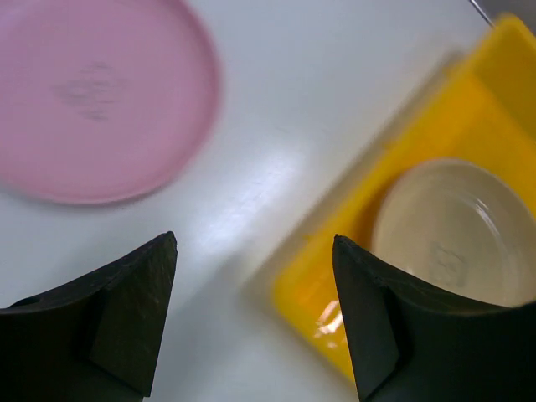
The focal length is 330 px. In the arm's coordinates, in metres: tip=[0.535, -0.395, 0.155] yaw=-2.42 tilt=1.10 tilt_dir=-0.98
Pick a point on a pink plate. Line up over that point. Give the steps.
Pink plate: pixel (109, 81)
Where the gripper would land: (224, 256)
Offset right in the image ≈ -0.097 m
Offset up in the image ≈ 0.139 m
Image right, in the arm's axes = (cos(yaw), sin(yaw)) = (cos(-2.42), sin(-2.42)) = (-0.751, -0.661)
Image up, in the arm's axes = (-sin(yaw), cos(yaw)) = (0.661, -0.751)
Move = offset right × image right + offset up × image up = -0.097 × (-0.751, -0.661) + 0.139 × (0.661, -0.751) = (0.165, -0.040) m
Target = tip + move = (0.535, -0.395) + (0.165, -0.040) = (0.700, -0.435) m
Distance to move = √(0.165² + (-0.040)²) = 0.170 m
Already lined up (within 0.02 m)? 0.170 ≥ 0.02, so no
